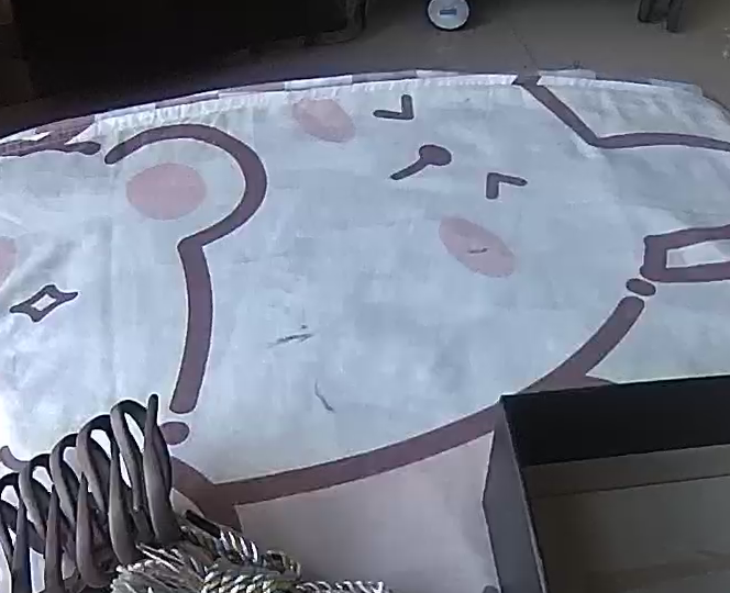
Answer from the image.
Depth reading at the blanket at pixel x=336, y=265?
a: 403 mm
b: 171 mm
c: 263 mm
a: 403 mm
How far apart, point to point, are the blanket at pixel x=336, y=265 and the spot at x=121, y=513?
a: 97 mm
b: 185 mm
c: 51 mm
b: 185 mm
Which one is closer up, the spot at x=268, y=392 or the spot at x=121, y=513?
a: the spot at x=268, y=392
b: the spot at x=121, y=513
b: the spot at x=121, y=513
